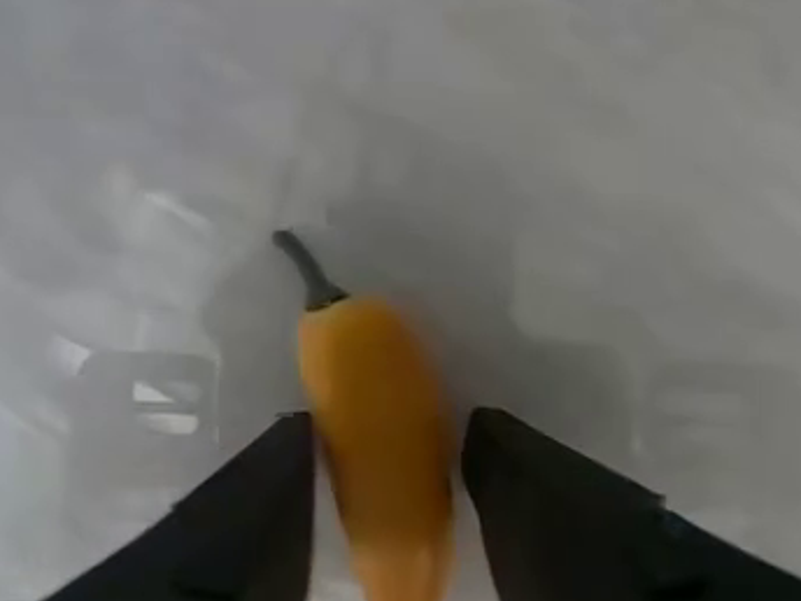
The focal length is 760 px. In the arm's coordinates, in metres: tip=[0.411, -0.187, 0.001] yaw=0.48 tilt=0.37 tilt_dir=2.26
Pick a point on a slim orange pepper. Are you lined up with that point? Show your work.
Slim orange pepper: pixel (378, 443)
Going straight down, the gripper lands at: (406, 453)
Offset right in the picture ≈ -0.004 m
Offset up in the picture ≈ 0.004 m
Picture right, in the arm's axes = (cos(yaw), sin(yaw)) = (cos(0.48), sin(0.48)) = (0.887, 0.462)
Picture up, in the arm's axes = (-sin(yaw), cos(yaw)) = (-0.462, 0.887)
Move = offset right × picture right + offset up × picture up = -0.004 × (0.887, 0.462) + 0.004 × (-0.462, 0.887) = (-0.005, 0.002) m
Target = tip + move = (0.411, -0.187) + (-0.005, 0.002) = (0.406, -0.185) m
Distance to move = √((-0.005)² + 0.002²) = 0.005 m
Lined up (within 0.02 m)? 0.005 < 0.02, so yes
